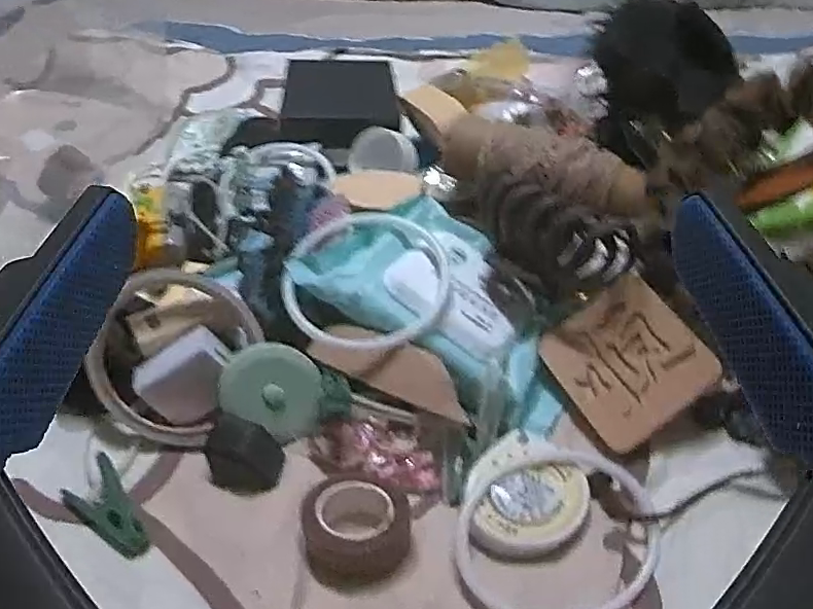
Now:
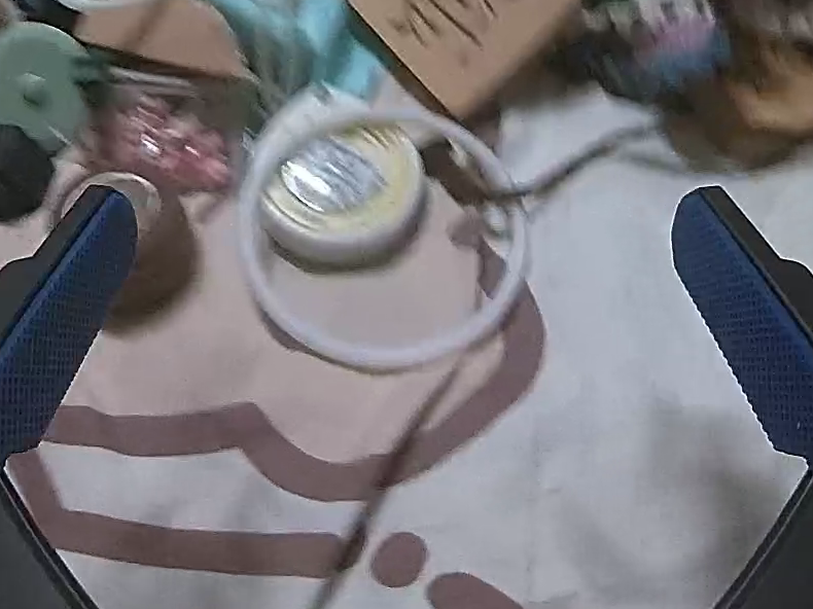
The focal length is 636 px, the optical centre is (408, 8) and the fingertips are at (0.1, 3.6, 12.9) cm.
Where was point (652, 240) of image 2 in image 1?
[746, 549]
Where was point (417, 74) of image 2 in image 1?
[589, 419]
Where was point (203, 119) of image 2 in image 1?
[419, 440]
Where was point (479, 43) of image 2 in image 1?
[639, 400]
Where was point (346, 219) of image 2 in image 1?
[531, 529]
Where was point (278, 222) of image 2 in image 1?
[481, 528]
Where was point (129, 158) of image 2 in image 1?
[355, 463]
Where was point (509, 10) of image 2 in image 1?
[666, 377]
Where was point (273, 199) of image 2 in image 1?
[480, 512]
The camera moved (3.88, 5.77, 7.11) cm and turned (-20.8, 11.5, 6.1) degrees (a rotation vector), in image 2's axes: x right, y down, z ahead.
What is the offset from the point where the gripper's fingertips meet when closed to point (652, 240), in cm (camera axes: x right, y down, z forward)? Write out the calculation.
Same point in image 1: (746, 549)
Lens distortion: too large to triangulate
Depth: about 16.5 cm
Right of the camera: about 7.0 cm
Down from the camera: about 6.7 cm
From the fingertips = (right, down, depth) - fingertips = (7.0, 6.7, 16.5) - (0.1, 3.6, 12.9) = (6.9, 3.1, 3.6) cm
Between the fingers? no
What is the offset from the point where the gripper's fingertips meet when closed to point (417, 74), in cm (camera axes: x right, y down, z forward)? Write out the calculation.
Same point in image 1: (589, 419)
Lens distortion: too large to triangulate
Depth: about 21.9 cm
Right of the camera = (x - centre x) * depth / focal length = (417 - 408) * 21.9 / 636 = 0.3 cm
Down from the camera = (y - centre y) * depth / focal length = (74 - 8) * 21.9 / 636 = 2.3 cm
From the fingertips = (right, down, depth) - fingertips = (0.3, 2.3, 21.9) - (0.1, 3.6, 12.9) = (0.2, -1.3, 9.0) cm
Between the fingers? no
